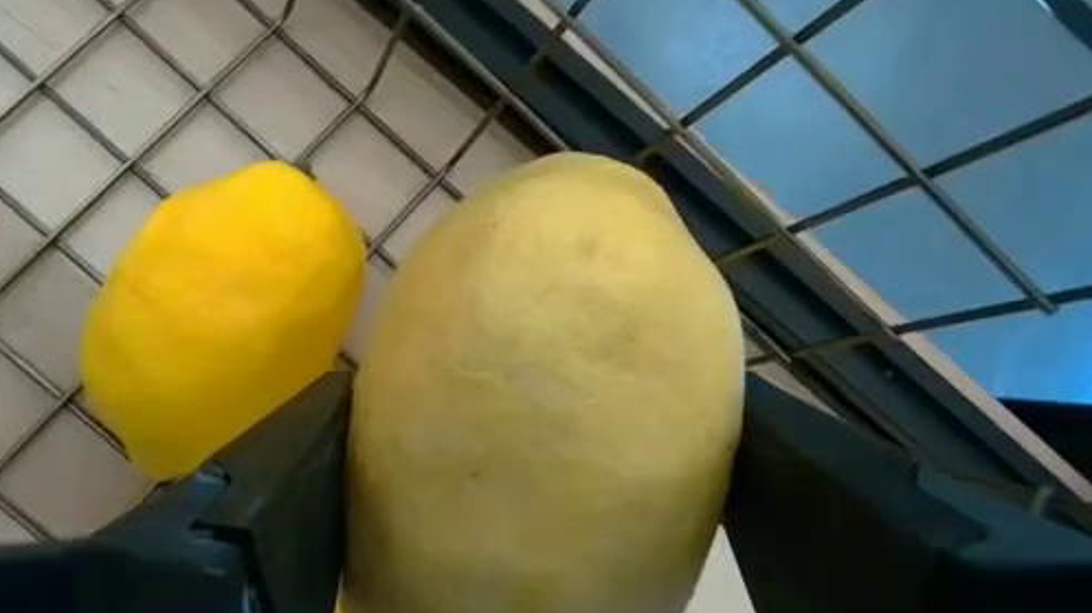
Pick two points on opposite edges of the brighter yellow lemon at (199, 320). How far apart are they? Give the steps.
Physical size ≈ 6.5 cm
Edge pixels: (88, 404), (345, 211)
Size in the image = √((345 - 88)² + (404 - 211)²) = 321 px
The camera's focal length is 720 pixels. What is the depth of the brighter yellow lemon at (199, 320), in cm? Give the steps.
Depth = focal length · physical size / size in the image = 720 · 6.5 / 321 = 14.6 cm
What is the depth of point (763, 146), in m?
0.206
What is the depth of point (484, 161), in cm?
19.6
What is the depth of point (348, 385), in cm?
10.0
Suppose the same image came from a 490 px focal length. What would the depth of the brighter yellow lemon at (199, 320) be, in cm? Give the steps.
Depth = focal length · physical size / size in the image = 490 · 6.5 / 321 = 9.9 cm
